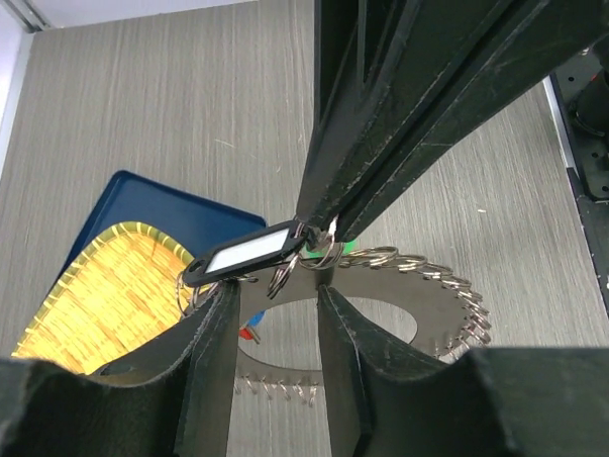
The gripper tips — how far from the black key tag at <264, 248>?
About 1.1 in.

